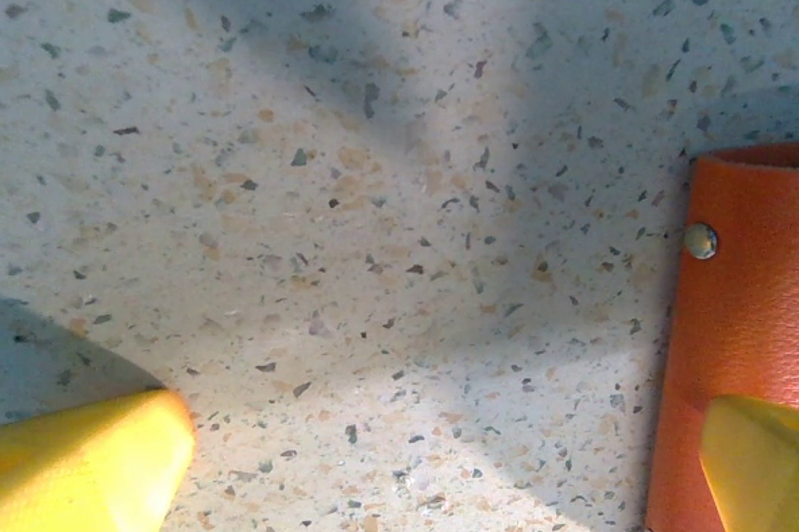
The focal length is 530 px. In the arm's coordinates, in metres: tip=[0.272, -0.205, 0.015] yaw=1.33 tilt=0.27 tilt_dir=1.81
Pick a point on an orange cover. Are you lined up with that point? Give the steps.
Orange cover: at (769, 311)
Spot straight below the gripper: (429, 394)
Offset right in the image ≈ 0.053 m
Offset up in the image ≈ 0.021 m
Image right, in the arm's axes = (cos(yaw), sin(yaw)) = (cos(1.33), sin(1.33)) = (0.238, 0.971)
Image up, in the arm's axes = (-sin(yaw), cos(yaw)) = (-0.971, 0.238)
Move = offset right × image right + offset up × image up = 0.053 × (0.238, 0.971) + 0.021 × (-0.971, 0.238) = (-0.008, 0.056) m
Goal = tip + move = (0.272, -0.205) + (-0.008, 0.056) = (0.264, -0.149) m
Length of the move = √((-0.008)² + 0.056²) = 0.057 m
Lined up (within 0.02 m)? 0.057 ≥ 0.02, so no
